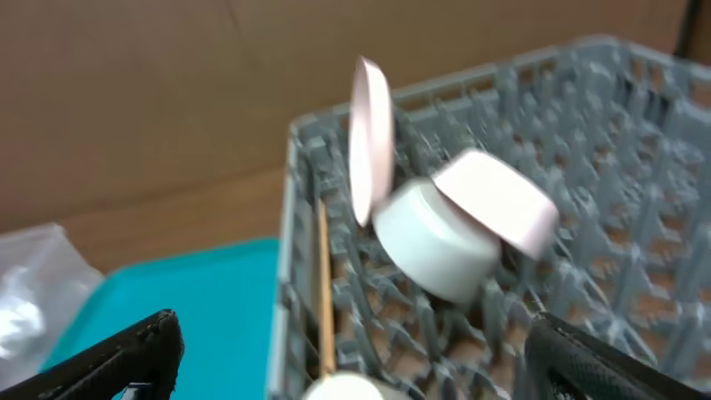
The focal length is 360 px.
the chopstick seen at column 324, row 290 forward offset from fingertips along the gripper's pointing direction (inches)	9.6
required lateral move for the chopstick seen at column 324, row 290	left
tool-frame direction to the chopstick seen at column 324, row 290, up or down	down
